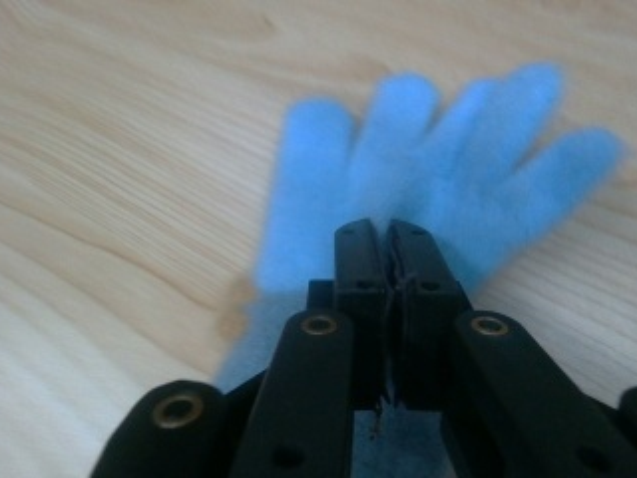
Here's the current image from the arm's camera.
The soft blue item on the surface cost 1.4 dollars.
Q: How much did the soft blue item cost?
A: 1.4 dollars
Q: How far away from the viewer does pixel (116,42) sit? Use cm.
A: 17
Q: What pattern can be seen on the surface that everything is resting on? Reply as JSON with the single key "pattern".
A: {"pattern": "wood grain"}
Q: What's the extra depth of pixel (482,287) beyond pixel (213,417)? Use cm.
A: 5
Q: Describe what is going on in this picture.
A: A blue glove lies flat on a light surface with a wood-grain look, its fingers pointing away from the camera. A black gripper reaches in from the bottom of the view, with its two jaws close together over the glove.
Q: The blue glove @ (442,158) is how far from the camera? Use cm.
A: 11
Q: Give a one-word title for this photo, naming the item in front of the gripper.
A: Glove
